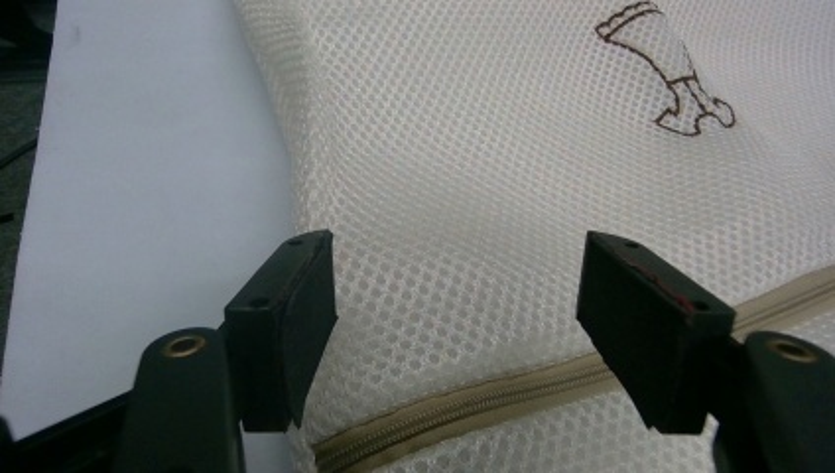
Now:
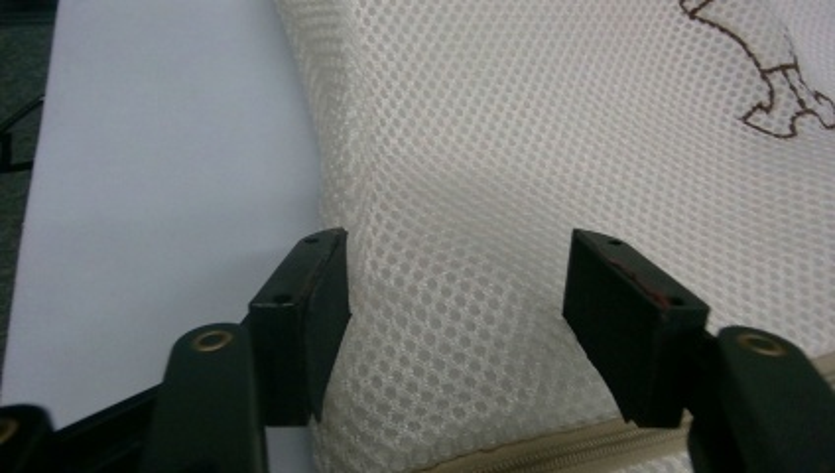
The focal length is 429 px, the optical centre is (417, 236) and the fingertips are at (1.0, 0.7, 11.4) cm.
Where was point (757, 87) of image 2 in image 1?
[665, 95]
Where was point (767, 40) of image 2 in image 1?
[668, 57]
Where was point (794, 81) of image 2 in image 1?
[695, 90]
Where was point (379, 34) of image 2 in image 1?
[335, 55]
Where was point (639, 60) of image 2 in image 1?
[565, 76]
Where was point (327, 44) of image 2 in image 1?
[291, 62]
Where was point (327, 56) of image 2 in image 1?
[291, 71]
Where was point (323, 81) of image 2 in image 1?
[289, 94]
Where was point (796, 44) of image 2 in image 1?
[694, 60]
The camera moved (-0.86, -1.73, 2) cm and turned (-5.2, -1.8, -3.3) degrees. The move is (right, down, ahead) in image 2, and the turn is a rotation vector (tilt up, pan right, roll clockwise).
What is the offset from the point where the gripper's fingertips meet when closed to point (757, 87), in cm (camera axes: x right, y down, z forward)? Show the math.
Same point in image 1: (665, 95)
Lens distortion: small
Without the rotation = (665, 95) rotated by (5.2, 1.8, 3.3) degrees = (702, 63)
Shift in x = 702 - 757 = -55 px
Pixels from centre = 702 - 417 = 285 px
Depth = (focal length · move right - pixels from centre · move ahead) / shift = (429 · (-0.86) - 285 · 2) / (-55) = (-368.94 - 570) / (-55) = -938.94 / (-55) = 17.1 cm
Right of the camera ≈ 13.7 cm
Down from the camera ≈ -6.0 cm
Offset = (right, down, depth) - fingertips = (13.7, -6.0, 17.1) - (1.0, 0.7, 11.4) = (12.7, -6.7, 5.7) cm
Between the fingers? no
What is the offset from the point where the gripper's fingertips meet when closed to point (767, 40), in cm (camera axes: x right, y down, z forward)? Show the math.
Same point in image 1: (668, 57)
Lens distortion: small
Without the rotation = (668, 57) rotated by (5.2, 1.8, 3.3) degrees = (709, 22)
Shift in x = 709 - 767 = -58 px
Pixels from centre = 709 - 417 = 292 px
Depth = (focal length · move right - pixels from centre · move ahead) / shift = (429 · (-0.86) - 292 · 2) / (-58) = (-368.94 - 584) / (-58) = -952.94 / (-58) = 16.4 cm
Right of the camera ≈ 13.5 cm
Down from the camera ≈ -7.6 cm
Offset = (right, down, depth) - fingertips = (13.5, -7.6, 16.4) - (1.0, 0.7, 11.4) = (12.5, -8.3, 5.0) cm
Between the fingers? no
